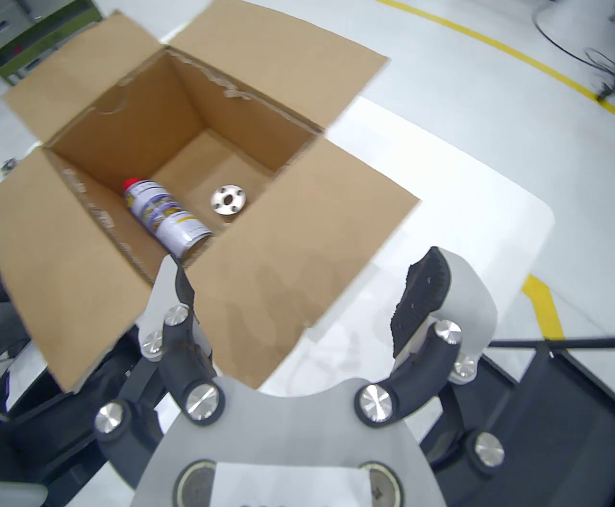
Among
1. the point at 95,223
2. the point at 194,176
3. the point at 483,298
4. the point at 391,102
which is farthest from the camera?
the point at 391,102

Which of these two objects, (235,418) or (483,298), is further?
(483,298)

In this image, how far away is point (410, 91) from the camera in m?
1.315

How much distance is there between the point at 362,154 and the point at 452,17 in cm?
220.5

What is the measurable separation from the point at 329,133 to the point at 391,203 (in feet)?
0.969

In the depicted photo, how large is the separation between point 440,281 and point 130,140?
48.3 cm

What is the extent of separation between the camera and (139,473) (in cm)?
5.1

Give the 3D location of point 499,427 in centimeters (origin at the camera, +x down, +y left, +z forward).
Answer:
(38.3, -41.5, 42.3)

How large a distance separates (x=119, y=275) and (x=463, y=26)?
250.9 cm

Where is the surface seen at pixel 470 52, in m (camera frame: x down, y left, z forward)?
(-1.294, -1.156, 1.407)

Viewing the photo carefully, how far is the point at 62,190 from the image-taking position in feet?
0.817

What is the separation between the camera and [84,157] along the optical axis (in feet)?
1.093

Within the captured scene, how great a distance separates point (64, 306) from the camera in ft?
0.675

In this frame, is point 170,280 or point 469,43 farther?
point 469,43

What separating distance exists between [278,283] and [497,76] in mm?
2016

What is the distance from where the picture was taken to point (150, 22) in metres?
1.760

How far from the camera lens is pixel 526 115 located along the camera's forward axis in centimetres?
119.2

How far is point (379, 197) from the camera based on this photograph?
0.690ft

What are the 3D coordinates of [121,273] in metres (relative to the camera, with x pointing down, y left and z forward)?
(0.028, 0.170, 0.212)

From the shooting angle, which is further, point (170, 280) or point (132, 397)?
point (170, 280)

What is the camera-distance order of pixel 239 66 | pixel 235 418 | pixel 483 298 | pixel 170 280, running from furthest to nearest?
pixel 239 66 → pixel 170 280 → pixel 483 298 → pixel 235 418

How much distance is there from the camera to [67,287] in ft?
0.693

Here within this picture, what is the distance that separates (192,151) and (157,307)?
44.3cm
